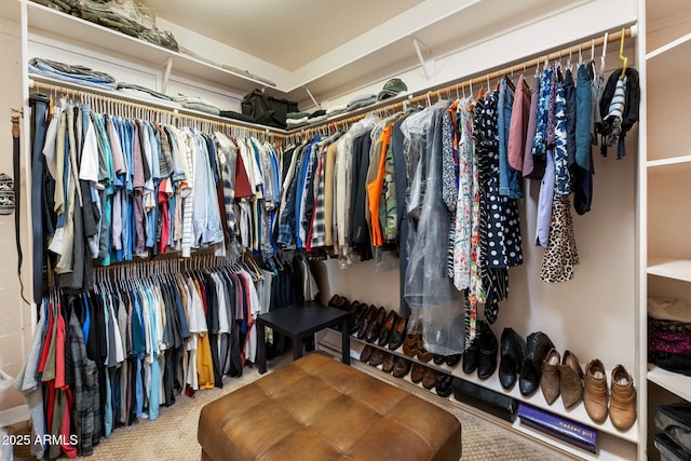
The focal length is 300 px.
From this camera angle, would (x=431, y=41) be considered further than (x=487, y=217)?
Yes

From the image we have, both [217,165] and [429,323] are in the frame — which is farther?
[217,165]

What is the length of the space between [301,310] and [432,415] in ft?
4.25

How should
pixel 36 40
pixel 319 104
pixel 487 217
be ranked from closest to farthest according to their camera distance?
pixel 487 217 → pixel 36 40 → pixel 319 104

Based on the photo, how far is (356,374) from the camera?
1.35 metres

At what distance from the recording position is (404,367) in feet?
6.53

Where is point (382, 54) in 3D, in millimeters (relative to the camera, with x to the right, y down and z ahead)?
(249, -1174, 2010)

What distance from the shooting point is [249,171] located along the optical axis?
2088mm

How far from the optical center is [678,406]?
1086 mm

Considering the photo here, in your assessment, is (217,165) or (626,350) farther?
(217,165)

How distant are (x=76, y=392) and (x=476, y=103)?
2.35 meters

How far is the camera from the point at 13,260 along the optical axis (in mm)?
1634

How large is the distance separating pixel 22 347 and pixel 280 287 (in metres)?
1.48

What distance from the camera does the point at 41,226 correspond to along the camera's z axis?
1355mm

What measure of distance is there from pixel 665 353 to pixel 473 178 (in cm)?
99

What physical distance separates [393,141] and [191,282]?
1.55 meters

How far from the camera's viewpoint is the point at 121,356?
1.58m

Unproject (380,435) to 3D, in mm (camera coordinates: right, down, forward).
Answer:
(114, 668, 981)

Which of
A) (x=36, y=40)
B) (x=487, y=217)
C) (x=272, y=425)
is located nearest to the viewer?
(x=272, y=425)

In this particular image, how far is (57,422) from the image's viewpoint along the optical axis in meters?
1.42

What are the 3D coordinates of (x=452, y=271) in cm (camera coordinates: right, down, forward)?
(50, 19, 140)

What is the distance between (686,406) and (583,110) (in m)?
1.13

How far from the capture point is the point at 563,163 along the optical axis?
113cm
